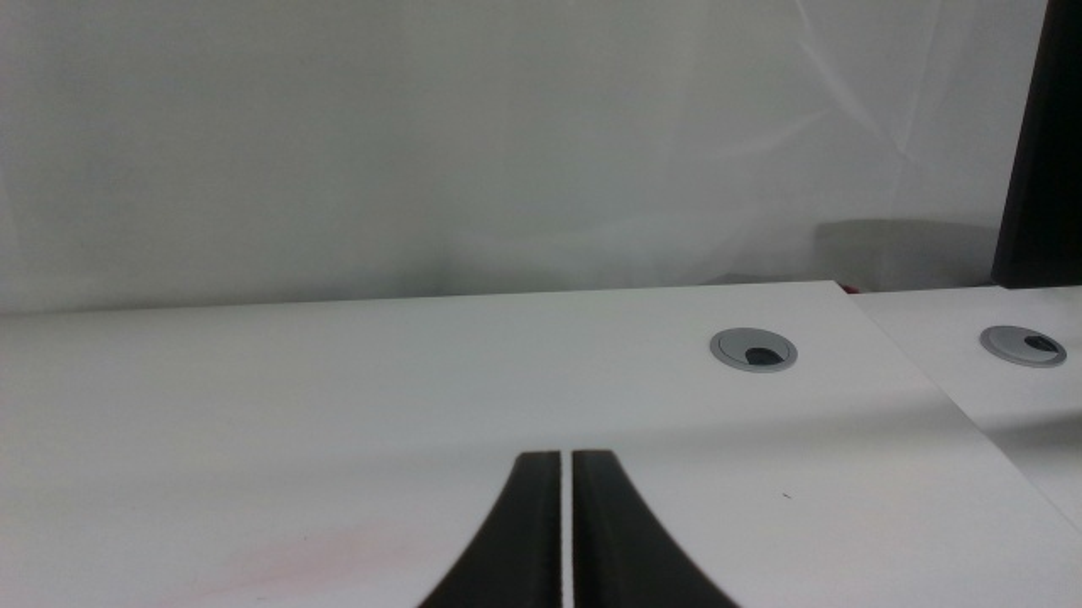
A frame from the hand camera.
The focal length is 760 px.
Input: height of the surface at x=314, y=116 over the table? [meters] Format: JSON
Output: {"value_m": 0.145}
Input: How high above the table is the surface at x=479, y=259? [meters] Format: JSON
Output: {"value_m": 0.022}
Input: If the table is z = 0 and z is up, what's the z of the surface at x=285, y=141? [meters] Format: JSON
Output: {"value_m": 0.127}
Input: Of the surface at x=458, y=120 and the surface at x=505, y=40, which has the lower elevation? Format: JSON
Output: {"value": "surface at x=458, y=120"}
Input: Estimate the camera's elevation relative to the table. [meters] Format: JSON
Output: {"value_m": 0.279}
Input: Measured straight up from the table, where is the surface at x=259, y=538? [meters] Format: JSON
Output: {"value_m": 0.000}
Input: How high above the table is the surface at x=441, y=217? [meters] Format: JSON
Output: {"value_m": 0.061}
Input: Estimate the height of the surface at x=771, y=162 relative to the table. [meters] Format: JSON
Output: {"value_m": 0.091}
